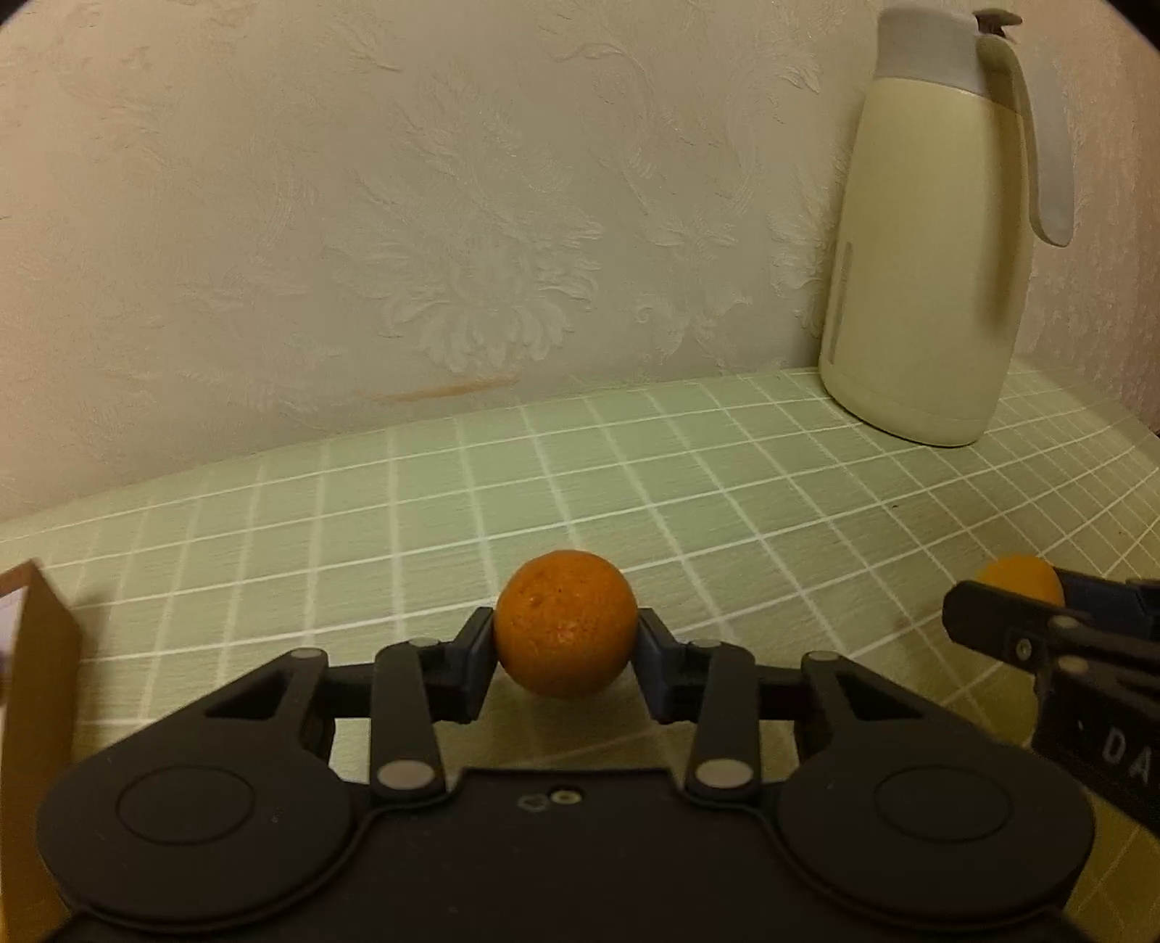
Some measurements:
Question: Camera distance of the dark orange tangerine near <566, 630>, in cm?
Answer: 12.9 centimeters

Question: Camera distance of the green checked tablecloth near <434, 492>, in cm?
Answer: 25.1 centimeters

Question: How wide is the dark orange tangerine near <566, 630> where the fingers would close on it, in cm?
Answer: 3.7 centimeters

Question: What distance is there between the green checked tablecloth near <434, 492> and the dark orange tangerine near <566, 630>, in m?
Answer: 0.142 meters

